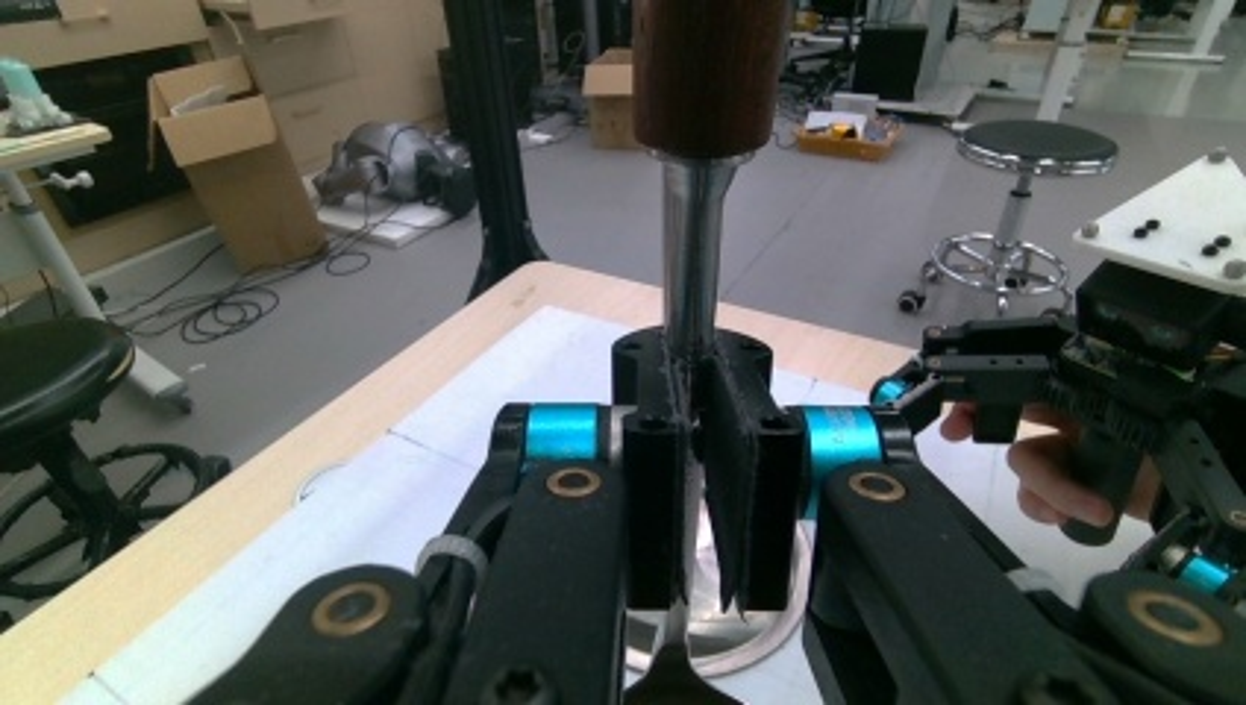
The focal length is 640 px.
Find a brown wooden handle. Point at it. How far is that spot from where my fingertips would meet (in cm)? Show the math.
Where the fingertips would meet: pixel (677, 394), depth ≈ 11.4 cm
Brown wooden handle: pixel (706, 42), depth ≈ 7.8 cm
Forward = object depth - fingertip depth = 7.8 - 11.4 = -3.6 cm
Right of the fingertips ≈ 0.1 cm
Down from the fingertips ≈ -4.5 cm
Total distance = sqrt(forward^2 + right^2 + down^2) = sqrt((-3.6)^2 + 0.1^2 + (-4.5)^2) = 5.8 cm
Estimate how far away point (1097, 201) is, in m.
2.248
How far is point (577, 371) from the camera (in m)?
0.509
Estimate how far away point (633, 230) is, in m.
2.219
